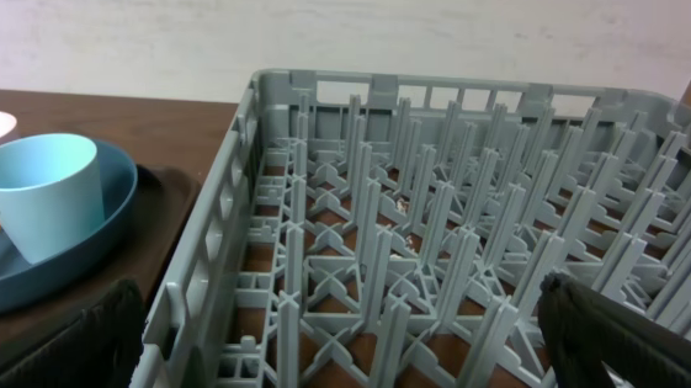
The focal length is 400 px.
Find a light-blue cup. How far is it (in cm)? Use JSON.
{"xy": [42, 189], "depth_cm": 25.9}
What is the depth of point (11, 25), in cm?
55.4
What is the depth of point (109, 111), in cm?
56.1
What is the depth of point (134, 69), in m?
0.586
